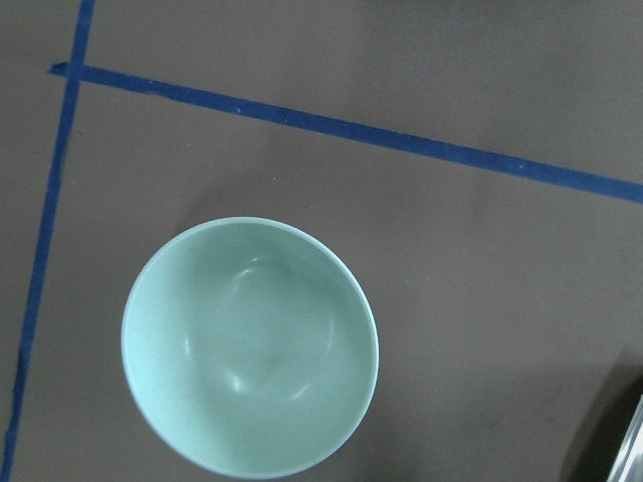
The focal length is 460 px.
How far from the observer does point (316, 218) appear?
262mm

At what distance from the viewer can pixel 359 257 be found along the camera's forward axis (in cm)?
26.1

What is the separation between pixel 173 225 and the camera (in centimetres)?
27.2

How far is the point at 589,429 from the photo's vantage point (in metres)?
0.254

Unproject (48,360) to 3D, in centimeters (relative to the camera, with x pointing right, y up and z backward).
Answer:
(-17.0, -7.5, -28.7)

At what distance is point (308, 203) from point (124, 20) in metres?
0.149

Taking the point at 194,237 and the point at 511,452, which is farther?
the point at 511,452

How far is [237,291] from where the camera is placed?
256 millimetres

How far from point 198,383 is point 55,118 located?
176 mm

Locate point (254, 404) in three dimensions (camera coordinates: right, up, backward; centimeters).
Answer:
(-3.7, -9.0, -25.5)

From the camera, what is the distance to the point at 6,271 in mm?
286

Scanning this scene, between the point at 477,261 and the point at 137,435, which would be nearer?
the point at 477,261

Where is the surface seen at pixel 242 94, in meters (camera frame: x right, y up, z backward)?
(-0.045, 0.081, -0.261)

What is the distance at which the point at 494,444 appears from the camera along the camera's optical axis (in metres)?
0.261

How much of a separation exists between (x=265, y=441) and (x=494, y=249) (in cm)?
15.9

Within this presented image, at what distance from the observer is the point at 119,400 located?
28.3 cm

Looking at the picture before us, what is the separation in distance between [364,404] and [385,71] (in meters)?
0.173

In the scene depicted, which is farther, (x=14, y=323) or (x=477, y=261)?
(x=14, y=323)

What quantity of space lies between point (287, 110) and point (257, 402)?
16.2cm

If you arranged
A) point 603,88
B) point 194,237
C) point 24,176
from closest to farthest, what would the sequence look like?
point 194,237
point 603,88
point 24,176

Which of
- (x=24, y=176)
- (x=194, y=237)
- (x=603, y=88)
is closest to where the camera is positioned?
(x=194, y=237)

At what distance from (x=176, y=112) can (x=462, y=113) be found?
16.0 centimetres

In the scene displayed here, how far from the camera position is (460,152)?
0.251 meters
